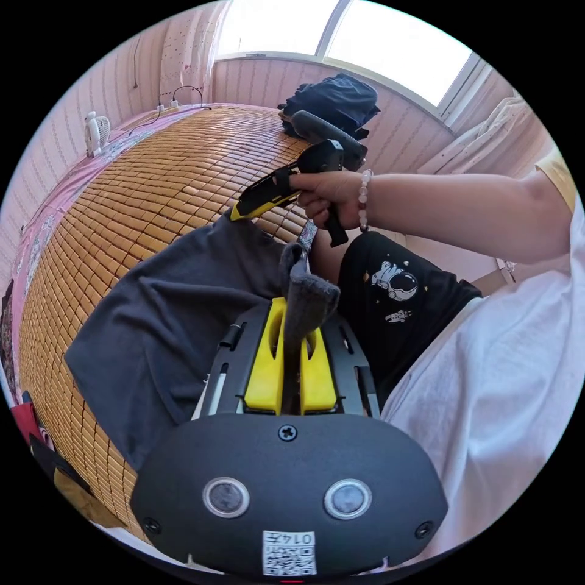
| the point at (x=155, y=286) camera range | 174 millimetres. |
| the point at (x=227, y=364)-to-point at (x=152, y=215) depth gap | 158 millimetres. |
| the point at (x=256, y=374) distance to camera | 70 millimetres. |
